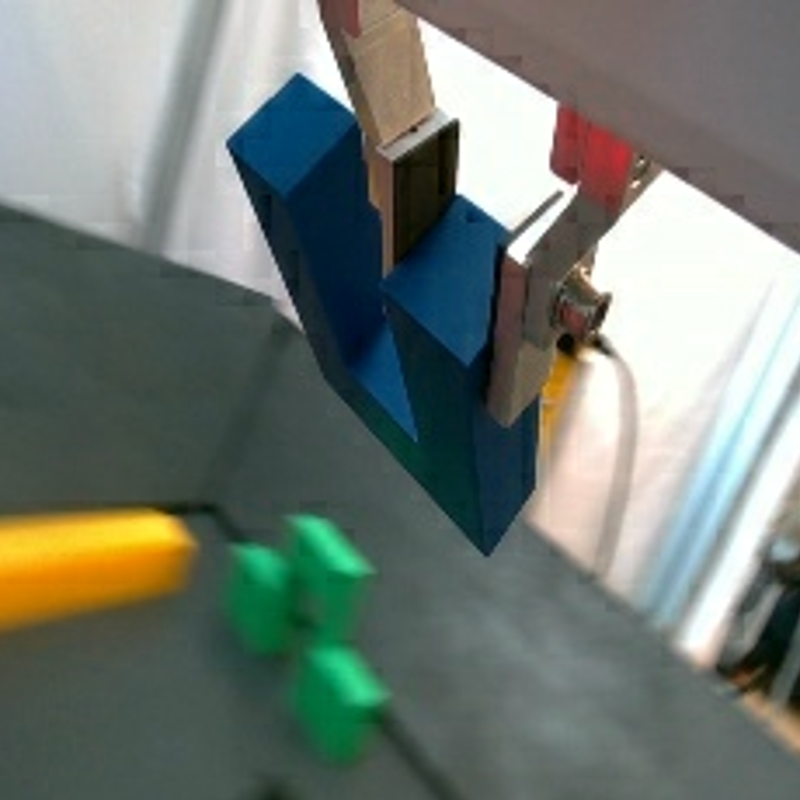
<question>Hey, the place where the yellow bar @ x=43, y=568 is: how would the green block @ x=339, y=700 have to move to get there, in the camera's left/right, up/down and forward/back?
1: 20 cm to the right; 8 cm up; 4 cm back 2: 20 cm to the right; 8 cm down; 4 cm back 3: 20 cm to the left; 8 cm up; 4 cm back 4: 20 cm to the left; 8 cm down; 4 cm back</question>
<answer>3: 20 cm to the left; 8 cm up; 4 cm back</answer>
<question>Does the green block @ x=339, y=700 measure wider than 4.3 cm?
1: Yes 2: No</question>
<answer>1: Yes</answer>
